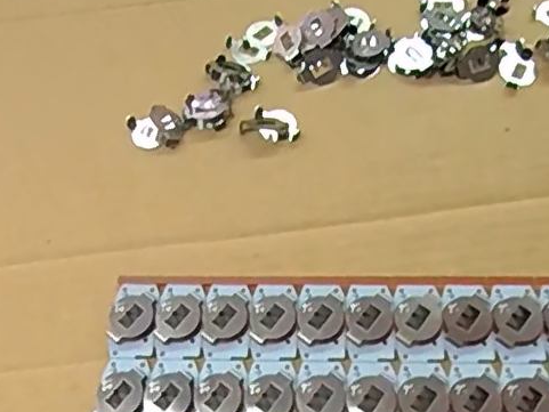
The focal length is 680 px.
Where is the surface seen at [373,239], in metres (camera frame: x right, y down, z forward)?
(0.041, 0.014, 0.278)

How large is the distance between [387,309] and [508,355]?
46 millimetres

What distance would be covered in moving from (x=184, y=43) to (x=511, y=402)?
0.214 m

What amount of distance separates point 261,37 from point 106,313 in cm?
15.3

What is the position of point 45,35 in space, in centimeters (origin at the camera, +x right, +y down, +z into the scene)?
(-11.5, -8.5, 34.2)

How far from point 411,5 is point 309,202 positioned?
0.122 meters

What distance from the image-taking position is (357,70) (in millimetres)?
322

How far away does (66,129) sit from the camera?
31.2 cm

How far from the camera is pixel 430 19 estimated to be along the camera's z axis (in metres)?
0.331

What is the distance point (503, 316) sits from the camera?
0.251 m

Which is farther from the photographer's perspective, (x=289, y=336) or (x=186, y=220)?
(x=186, y=220)

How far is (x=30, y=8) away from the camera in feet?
1.160

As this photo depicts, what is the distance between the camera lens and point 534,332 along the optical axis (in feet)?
0.811

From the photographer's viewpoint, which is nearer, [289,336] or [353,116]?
[289,336]

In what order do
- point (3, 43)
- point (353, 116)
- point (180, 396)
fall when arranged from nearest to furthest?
point (180, 396), point (353, 116), point (3, 43)

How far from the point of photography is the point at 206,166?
0.301 metres

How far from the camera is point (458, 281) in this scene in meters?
0.262

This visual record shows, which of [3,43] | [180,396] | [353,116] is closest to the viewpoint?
[180,396]

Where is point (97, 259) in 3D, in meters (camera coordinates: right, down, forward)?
(-0.073, 0.022, 0.281)

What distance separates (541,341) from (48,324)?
0.609 ft

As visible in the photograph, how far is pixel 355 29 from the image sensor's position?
328 mm

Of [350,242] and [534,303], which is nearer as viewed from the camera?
[534,303]

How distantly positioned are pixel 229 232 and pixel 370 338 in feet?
0.242
